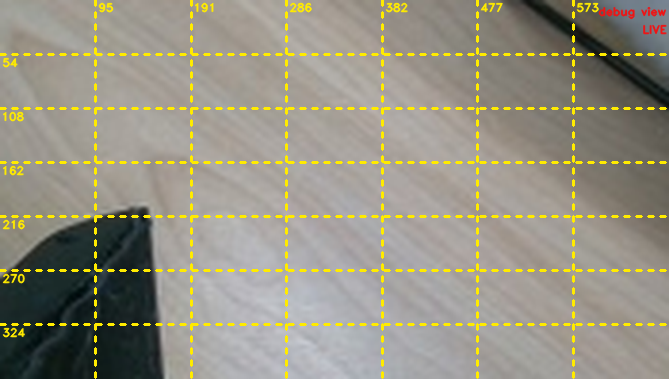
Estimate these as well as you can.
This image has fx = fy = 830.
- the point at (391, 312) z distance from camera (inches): 7.1
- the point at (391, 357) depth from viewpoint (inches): 6.9
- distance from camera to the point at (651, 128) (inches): 8.1
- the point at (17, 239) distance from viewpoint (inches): 7.6
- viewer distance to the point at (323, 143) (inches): 8.1
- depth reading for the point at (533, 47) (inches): 8.7
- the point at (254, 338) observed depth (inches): 7.0
